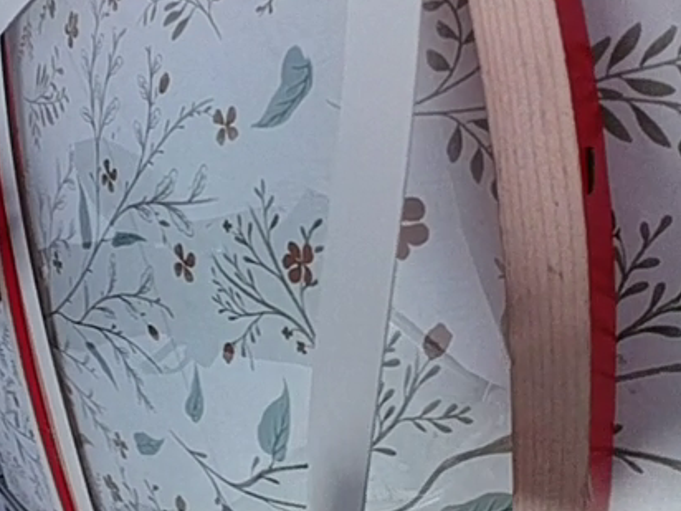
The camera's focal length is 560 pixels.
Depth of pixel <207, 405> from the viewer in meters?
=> 0.202 m
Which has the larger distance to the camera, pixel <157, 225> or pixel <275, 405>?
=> pixel <157, 225>
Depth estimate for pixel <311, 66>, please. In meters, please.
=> 0.142 m
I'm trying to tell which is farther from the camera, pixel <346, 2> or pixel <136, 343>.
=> pixel <136, 343>
